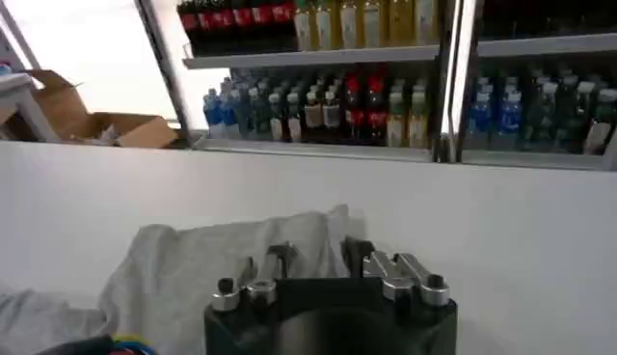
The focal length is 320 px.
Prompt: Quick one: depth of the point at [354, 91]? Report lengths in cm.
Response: 102.9 cm

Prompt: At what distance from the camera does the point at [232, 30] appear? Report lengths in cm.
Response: 106.7 cm

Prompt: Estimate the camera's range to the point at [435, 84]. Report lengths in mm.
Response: 992 mm

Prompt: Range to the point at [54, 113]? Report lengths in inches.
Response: 82.5 in

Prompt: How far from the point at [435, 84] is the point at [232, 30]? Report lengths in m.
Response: 0.686 m

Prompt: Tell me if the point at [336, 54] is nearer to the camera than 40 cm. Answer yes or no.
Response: No

